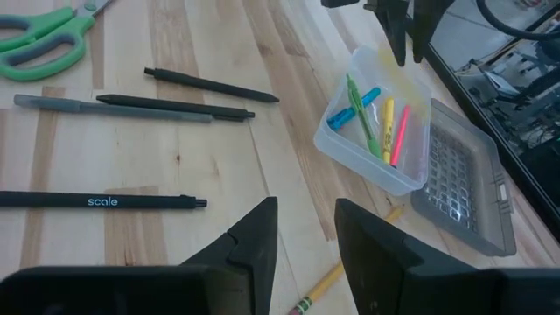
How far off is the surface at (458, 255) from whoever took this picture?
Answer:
approximately 32.4 cm
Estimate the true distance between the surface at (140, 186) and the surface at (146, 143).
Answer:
approximately 4.2 cm
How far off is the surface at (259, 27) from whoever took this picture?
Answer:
approximately 40.8 cm
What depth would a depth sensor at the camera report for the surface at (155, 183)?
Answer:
approximately 22.9 cm
